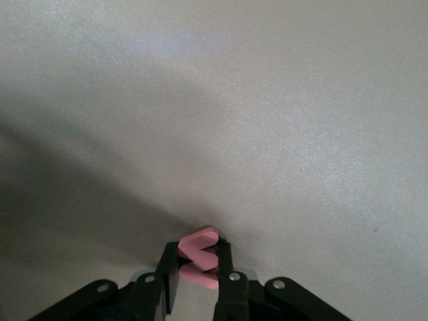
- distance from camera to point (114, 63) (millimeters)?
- 142 mm.
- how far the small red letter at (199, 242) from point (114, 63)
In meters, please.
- It comes to 0.111 m.
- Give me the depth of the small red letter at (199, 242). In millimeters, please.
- 147 mm.
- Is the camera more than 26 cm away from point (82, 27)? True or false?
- false
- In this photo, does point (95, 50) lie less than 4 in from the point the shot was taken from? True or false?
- false
